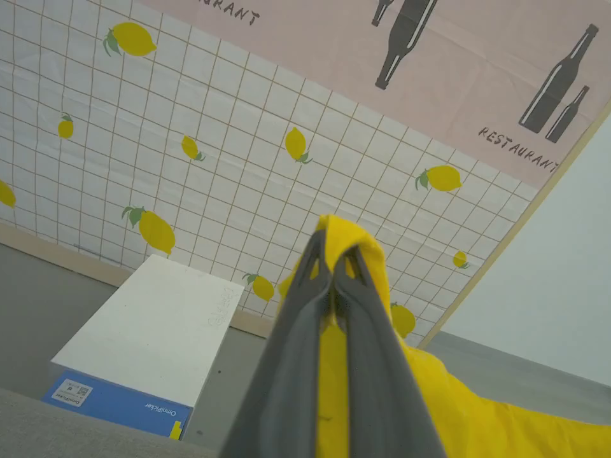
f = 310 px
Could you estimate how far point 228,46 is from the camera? 49.4 centimetres
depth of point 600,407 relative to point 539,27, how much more 62.0 centimetres
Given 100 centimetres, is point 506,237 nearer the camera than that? yes
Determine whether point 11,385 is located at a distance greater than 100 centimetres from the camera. no
